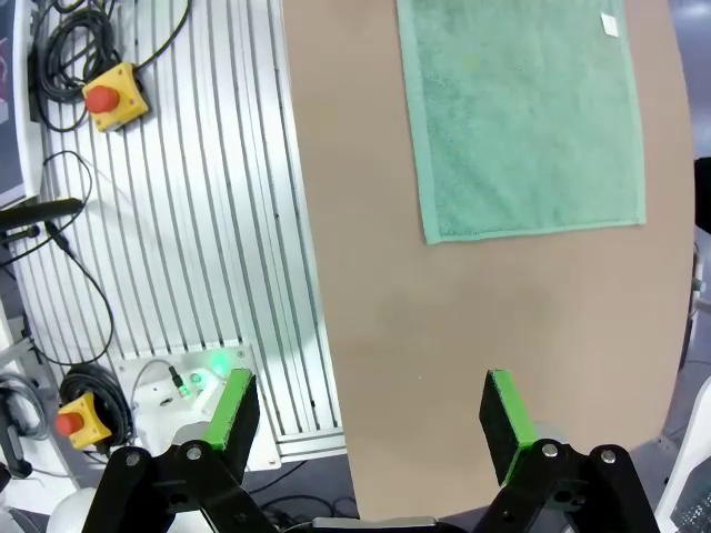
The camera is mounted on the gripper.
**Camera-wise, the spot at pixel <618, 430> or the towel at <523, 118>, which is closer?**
The towel at <523, 118>

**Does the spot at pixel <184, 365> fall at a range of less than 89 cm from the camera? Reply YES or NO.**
YES

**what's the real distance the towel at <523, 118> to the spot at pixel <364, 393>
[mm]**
Approximately 382 mm

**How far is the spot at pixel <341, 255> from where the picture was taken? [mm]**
Approximately 438 mm

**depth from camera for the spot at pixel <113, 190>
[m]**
Approximately 0.521 m

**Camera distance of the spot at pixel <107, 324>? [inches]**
Approximately 22.3 in

